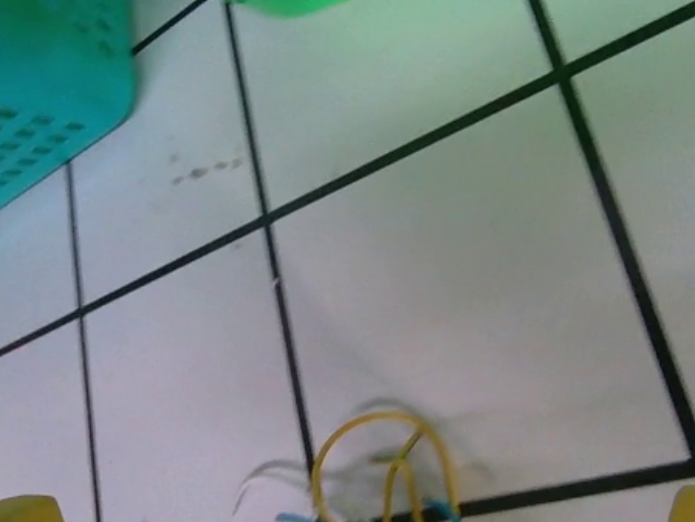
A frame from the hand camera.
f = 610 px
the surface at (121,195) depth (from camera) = 25 cm.
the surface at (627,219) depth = 14 cm.
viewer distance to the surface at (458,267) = 16 cm.
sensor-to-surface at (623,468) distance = 13 cm.
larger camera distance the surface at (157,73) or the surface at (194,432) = The surface at (157,73).
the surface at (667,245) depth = 14 cm.
